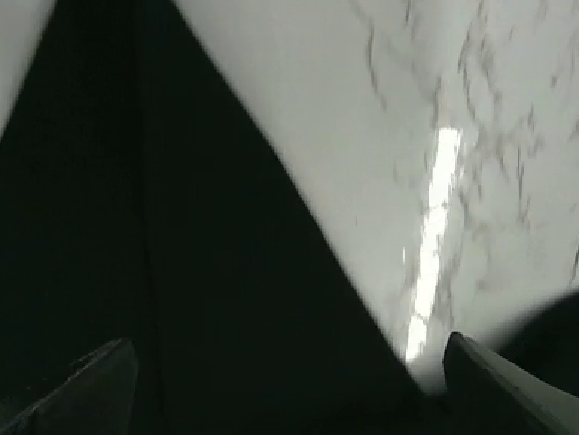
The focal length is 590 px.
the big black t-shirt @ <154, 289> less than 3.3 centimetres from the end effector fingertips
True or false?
false
